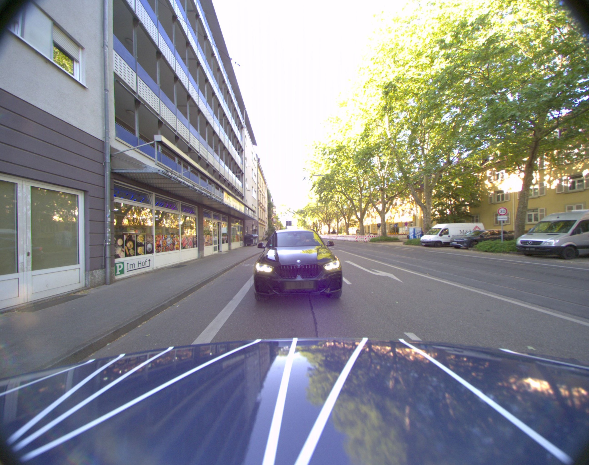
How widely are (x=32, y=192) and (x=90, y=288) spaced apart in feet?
8.01

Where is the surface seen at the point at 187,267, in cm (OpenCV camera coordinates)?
(-514, 153, 982)

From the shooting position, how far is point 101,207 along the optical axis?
217 inches

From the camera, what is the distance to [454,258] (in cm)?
1236

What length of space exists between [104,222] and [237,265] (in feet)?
19.5

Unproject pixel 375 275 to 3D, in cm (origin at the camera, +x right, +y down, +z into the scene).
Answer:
(303, 154, 789)

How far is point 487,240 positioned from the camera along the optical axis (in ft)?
56.4

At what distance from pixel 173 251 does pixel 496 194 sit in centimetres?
3767

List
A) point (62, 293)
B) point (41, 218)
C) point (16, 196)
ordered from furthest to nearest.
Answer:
point (62, 293), point (41, 218), point (16, 196)

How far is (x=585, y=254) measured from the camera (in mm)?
10847

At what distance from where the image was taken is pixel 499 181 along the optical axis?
2717cm

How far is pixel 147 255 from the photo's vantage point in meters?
7.55

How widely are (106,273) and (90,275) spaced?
0.36 metres

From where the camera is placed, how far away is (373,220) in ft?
218

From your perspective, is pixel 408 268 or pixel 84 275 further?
pixel 408 268

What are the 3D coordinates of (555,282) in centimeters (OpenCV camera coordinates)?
(789, 144, 627)

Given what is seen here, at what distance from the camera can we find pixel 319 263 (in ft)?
14.1

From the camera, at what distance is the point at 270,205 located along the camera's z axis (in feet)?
190

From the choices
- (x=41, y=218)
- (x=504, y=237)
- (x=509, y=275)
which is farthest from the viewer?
(x=504, y=237)

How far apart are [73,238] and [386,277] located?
29.6ft

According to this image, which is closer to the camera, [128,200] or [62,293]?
[62,293]

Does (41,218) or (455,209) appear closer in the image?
(41,218)

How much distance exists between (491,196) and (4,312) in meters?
40.7
